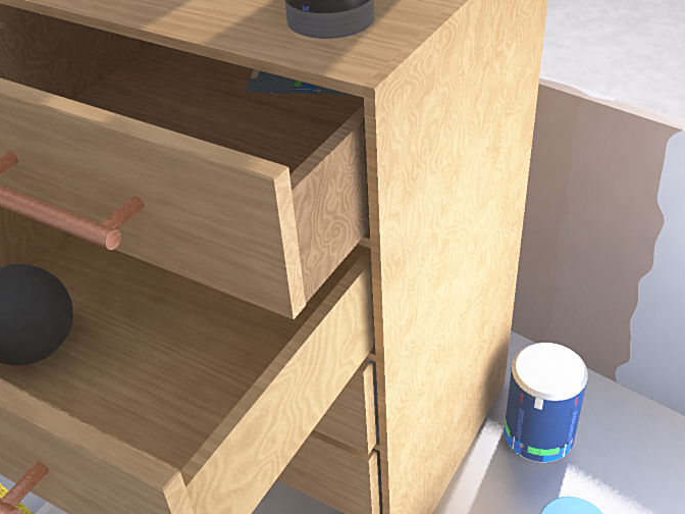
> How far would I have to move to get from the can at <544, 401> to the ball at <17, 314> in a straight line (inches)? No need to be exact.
19
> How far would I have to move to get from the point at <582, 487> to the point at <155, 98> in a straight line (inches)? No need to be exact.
22
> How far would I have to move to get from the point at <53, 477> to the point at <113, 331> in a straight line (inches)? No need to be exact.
6
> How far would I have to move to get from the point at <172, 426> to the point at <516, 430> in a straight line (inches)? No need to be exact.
17
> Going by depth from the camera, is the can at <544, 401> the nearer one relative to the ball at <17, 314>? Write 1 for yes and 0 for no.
0
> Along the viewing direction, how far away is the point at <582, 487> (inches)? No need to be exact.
32
